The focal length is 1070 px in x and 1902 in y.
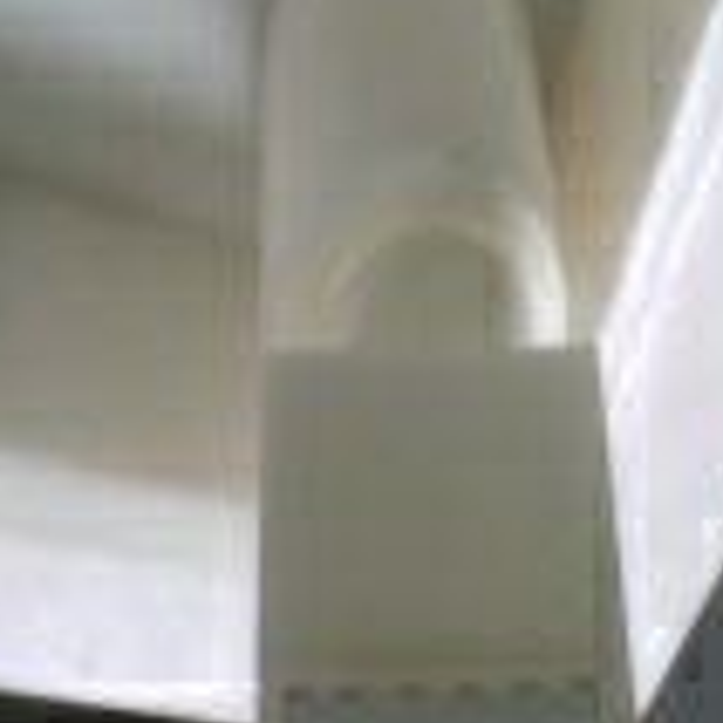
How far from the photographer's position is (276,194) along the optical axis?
11.4 centimetres

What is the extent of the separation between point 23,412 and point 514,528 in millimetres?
66

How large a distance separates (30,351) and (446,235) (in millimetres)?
52

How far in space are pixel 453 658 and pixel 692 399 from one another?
0.182ft

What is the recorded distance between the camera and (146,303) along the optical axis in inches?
5.25

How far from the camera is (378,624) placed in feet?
0.250

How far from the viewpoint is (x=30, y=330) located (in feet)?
0.417

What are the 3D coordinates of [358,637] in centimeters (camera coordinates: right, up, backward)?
(0.0, -1.1, -7.6)

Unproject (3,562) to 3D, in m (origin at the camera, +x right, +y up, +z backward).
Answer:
(-0.042, -0.013, -0.127)

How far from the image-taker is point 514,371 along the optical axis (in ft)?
0.271

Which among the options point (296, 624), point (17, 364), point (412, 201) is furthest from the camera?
point (17, 364)

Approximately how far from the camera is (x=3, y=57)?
5.04 inches

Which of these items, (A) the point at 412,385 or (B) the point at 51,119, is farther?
(B) the point at 51,119

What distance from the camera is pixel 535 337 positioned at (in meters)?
0.107

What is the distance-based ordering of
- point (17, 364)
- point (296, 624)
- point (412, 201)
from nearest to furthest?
1. point (296, 624)
2. point (412, 201)
3. point (17, 364)

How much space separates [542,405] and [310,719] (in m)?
0.022

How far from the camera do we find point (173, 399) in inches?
5.06

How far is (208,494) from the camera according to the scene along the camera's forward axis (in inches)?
4.92

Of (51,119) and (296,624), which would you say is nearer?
(296,624)

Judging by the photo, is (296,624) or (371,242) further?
(371,242)

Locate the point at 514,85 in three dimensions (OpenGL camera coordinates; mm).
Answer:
(16, 16, -115)

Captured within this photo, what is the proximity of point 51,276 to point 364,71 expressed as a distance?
0.044m

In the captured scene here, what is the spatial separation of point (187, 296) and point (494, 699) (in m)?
0.070
